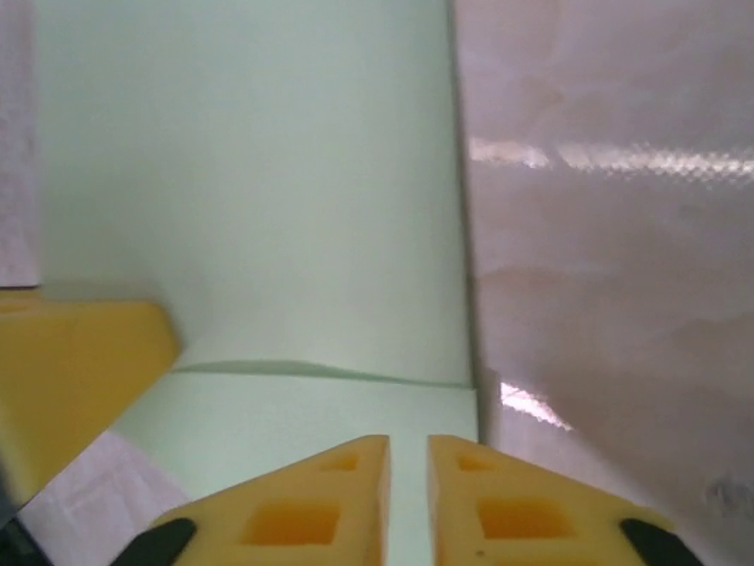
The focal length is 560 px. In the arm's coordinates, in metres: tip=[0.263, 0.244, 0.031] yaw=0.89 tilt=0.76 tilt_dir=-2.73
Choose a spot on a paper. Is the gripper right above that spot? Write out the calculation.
Paper: at (247, 141)
Where the gripper would land: (484, 418)
Offset right in the image ~ -0.071 m
Offset up in the image ~ 0.057 m
Image right, in the arm's axes = (cos(yaw), sin(yaw)) = (cos(0.89), sin(0.89)) = (0.629, 0.777)
Image up, in the arm's axes = (-sin(yaw), cos(yaw)) = (-0.777, 0.629)
Move = offset right * image right + offset up * image up = -0.071 * (0.629, 0.777) + 0.057 * (-0.777, 0.629) = (-0.089, -0.019) m
Goal = tip + move = (0.263, 0.244) + (-0.089, -0.019) = (0.174, 0.225) m
Distance to move = sqrt((-0.089)**2 + (-0.019)**2) = 0.091 m
Lined up (within 0.02 m)? 0.091 >= 0.02, so no
